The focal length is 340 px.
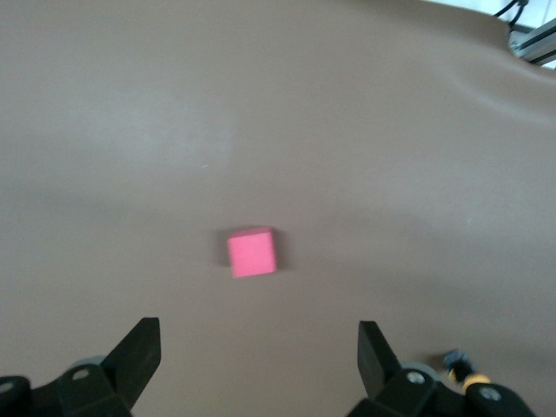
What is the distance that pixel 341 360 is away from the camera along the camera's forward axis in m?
0.572

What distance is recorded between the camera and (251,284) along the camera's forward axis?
0.558 m

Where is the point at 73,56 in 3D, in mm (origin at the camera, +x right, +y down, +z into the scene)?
(-322, -243, 518)

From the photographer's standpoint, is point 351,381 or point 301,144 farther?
point 351,381

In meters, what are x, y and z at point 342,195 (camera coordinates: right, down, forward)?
(0.099, -0.026, 0.540)

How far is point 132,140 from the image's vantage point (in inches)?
20.96

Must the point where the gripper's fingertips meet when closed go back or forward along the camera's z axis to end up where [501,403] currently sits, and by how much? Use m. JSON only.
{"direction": "back", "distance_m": 0.073}

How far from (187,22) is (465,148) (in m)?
0.476

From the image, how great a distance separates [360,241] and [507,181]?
255mm

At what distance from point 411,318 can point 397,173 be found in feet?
0.800

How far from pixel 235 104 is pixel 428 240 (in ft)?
1.242

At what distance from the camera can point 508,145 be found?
53.0 cm

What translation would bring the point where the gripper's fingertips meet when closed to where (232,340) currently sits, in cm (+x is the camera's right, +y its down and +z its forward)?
(-7.2, 15.6, 40.5)

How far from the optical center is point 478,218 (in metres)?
0.543

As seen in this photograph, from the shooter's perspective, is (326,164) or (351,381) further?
(351,381)

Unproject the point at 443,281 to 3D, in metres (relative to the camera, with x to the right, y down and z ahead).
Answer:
(0.270, 0.116, 0.555)

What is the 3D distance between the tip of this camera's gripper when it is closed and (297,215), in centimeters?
38.6

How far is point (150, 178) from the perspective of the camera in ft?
1.769

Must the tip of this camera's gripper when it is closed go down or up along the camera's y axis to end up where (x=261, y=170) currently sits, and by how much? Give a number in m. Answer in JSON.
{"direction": "up", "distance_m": 0.128}

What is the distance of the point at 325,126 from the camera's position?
52.8 cm

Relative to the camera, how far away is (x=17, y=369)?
22.73 inches

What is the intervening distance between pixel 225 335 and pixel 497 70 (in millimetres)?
607

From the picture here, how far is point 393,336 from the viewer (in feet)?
1.858

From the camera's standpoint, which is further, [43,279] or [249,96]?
[43,279]

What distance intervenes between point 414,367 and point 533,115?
0.581 meters
